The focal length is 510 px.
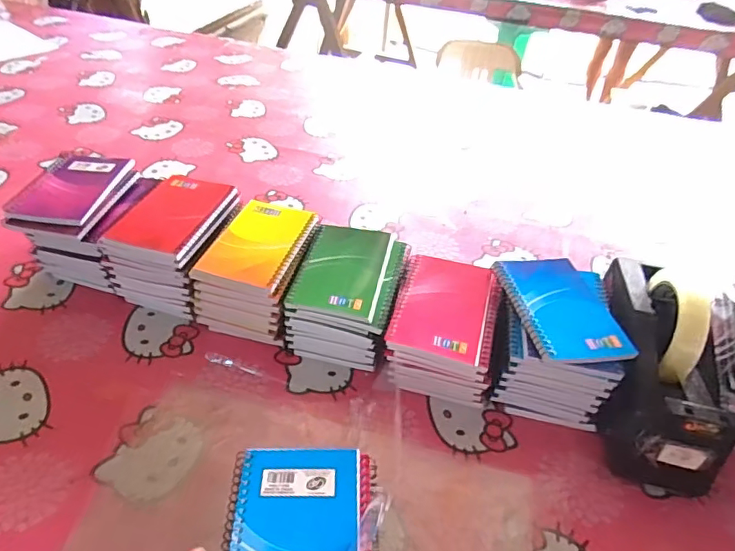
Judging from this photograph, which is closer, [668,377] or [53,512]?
[53,512]

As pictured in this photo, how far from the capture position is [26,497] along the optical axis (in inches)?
15.16

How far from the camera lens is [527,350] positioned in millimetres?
449

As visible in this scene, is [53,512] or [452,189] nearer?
[53,512]

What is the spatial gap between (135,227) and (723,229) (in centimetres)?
73.8

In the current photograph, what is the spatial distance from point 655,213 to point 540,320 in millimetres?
402

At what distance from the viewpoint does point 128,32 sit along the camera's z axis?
121.1 centimetres

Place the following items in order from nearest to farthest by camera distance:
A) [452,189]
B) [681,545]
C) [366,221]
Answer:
[681,545] < [366,221] < [452,189]

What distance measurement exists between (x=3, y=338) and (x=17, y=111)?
0.561 metres

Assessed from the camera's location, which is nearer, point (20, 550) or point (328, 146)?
point (20, 550)

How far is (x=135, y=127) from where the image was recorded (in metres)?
0.848

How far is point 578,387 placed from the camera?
454 mm

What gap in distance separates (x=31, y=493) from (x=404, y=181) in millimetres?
596

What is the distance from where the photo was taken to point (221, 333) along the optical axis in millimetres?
527

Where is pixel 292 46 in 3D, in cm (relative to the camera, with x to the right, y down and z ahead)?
(-38.9, -118.8, 264.0)

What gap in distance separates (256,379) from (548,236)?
0.442 m

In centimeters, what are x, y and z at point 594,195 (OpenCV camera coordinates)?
(34.6, -12.2, 79.1)

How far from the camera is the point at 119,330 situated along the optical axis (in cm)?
51.3

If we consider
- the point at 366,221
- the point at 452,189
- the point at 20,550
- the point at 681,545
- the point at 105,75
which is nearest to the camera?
the point at 20,550

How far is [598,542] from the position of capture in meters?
0.401

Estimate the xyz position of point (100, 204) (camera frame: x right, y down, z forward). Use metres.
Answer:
(-0.288, -0.077, 0.542)

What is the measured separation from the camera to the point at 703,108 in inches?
79.38

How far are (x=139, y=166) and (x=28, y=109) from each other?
0.304 m
